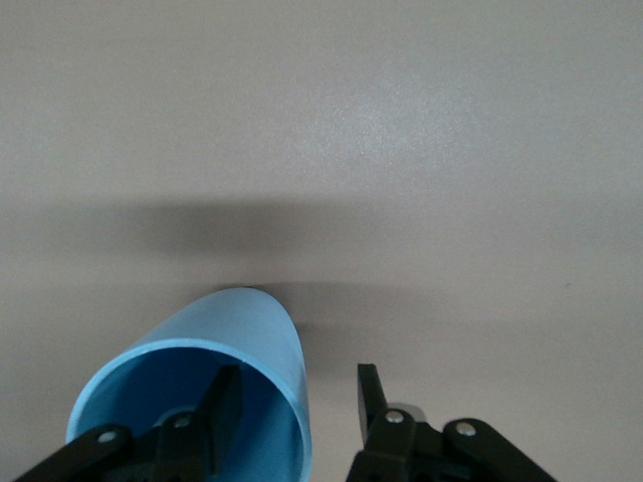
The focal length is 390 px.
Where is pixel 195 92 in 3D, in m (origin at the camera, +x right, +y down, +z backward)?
(-0.066, -0.077, -0.199)

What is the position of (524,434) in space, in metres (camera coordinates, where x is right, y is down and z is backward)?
(0.120, 0.114, -0.230)

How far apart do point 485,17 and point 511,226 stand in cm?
10.8

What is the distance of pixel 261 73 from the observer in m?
0.20

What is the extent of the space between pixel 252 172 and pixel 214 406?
121mm

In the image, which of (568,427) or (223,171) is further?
(568,427)

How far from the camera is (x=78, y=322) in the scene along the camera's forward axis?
21.8 cm

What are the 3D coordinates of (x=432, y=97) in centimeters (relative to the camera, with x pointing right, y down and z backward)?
(5.6, -7.5, -20.0)

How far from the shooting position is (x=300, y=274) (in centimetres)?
21.5

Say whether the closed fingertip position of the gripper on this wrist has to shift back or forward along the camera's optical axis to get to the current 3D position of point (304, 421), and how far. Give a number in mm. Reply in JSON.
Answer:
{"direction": "back", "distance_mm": 36}

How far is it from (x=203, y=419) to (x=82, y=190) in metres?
0.15

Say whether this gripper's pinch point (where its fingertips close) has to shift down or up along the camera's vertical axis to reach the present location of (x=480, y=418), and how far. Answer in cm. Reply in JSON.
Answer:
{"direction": "down", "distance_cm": 4.4}

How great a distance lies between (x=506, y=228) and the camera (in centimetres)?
21.1

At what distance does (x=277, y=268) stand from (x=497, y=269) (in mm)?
121

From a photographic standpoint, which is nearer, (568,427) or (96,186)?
(96,186)

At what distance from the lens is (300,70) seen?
7.78 inches

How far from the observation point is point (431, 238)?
0.21 metres

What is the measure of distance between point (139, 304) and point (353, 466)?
170 mm

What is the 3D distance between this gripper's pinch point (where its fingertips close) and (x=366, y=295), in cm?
7.0

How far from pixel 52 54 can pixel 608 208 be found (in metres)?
0.30

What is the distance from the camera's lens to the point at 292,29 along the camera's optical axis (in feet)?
0.64

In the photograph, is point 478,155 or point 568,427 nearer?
point 478,155

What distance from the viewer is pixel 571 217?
0.21 meters

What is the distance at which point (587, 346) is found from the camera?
0.22 meters

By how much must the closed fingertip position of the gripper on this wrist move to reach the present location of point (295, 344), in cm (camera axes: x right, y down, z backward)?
(-0.3, -1.1, -2.0)
